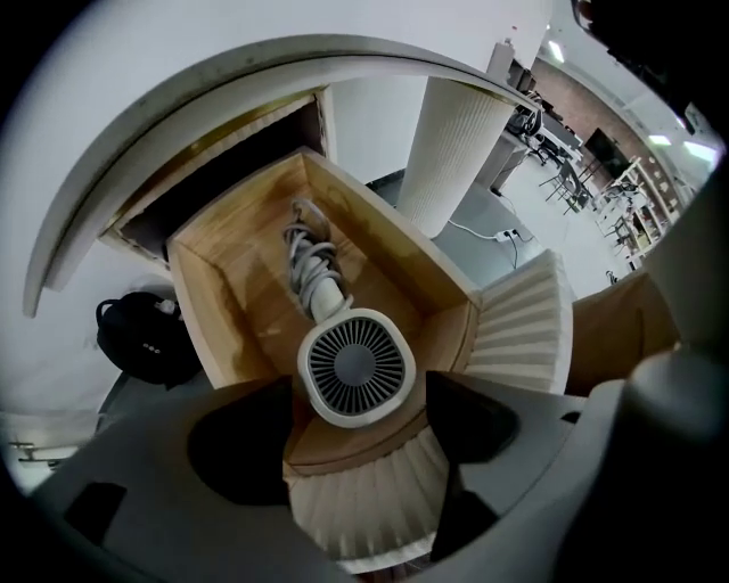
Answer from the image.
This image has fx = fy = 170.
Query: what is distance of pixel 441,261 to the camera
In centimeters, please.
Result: about 14.1 centimeters
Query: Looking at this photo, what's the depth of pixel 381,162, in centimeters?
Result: about 83.9 centimeters
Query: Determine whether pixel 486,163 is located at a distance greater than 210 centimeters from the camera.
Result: no
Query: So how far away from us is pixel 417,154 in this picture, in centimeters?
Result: about 49.7 centimeters
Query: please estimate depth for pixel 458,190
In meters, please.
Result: about 0.553 meters
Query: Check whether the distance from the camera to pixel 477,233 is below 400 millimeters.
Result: no
